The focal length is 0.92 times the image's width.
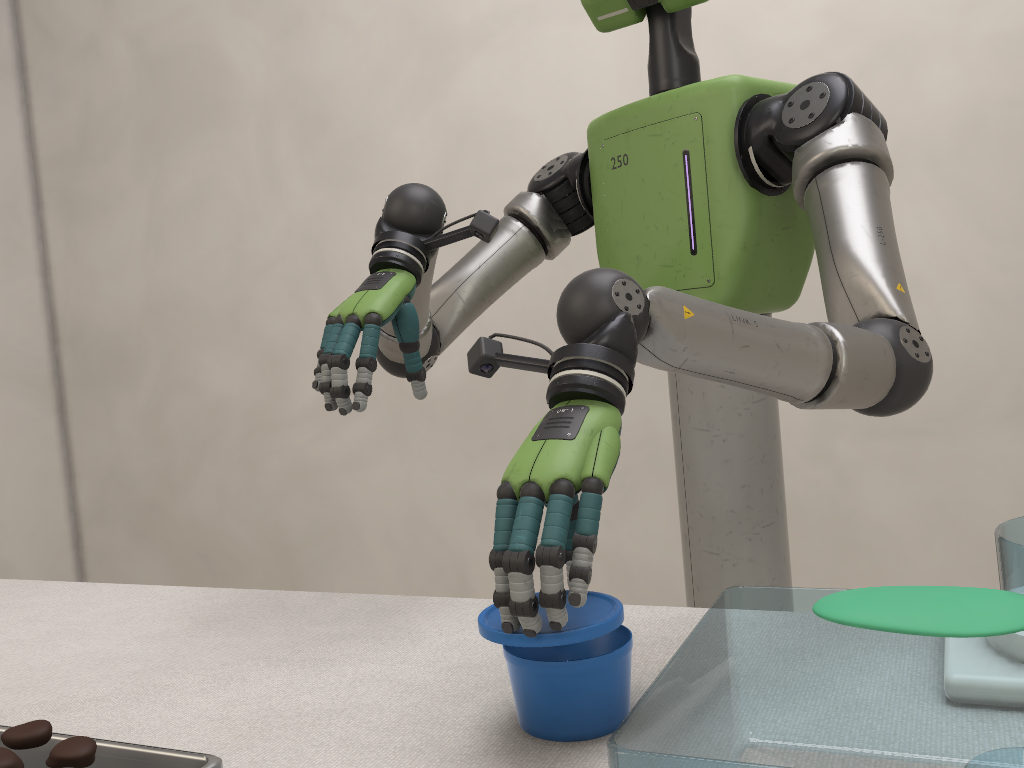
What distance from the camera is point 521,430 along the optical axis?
97.99 inches

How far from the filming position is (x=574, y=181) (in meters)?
1.384

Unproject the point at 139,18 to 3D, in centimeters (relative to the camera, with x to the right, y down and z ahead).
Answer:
(-114.5, -112.3, 291.2)

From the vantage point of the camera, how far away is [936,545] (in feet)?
6.852

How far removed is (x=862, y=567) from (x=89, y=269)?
2.499 m

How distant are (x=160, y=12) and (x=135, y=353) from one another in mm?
1052

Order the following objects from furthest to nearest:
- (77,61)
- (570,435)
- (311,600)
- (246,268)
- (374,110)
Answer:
(77,61), (246,268), (374,110), (311,600), (570,435)

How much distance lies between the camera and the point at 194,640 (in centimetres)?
101.1

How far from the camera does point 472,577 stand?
2590 mm

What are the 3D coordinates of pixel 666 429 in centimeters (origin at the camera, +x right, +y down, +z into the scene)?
(37.9, 11.2, 232.4)

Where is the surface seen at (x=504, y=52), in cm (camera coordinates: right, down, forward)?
(-1.9, -84.5, 241.6)

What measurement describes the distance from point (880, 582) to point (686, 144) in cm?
135.4

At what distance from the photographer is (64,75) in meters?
3.065

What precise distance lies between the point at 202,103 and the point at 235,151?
0.627 ft

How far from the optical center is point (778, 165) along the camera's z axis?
1.162 metres

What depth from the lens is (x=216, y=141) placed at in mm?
2829

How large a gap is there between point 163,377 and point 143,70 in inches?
37.42

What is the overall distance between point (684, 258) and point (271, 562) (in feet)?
6.693

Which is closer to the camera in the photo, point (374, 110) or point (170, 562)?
point (374, 110)

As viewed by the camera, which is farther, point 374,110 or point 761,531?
point 374,110

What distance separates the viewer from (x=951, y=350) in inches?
80.39

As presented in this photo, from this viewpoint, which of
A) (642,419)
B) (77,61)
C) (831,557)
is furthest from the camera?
(77,61)

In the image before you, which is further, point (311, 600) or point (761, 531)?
point (761, 531)
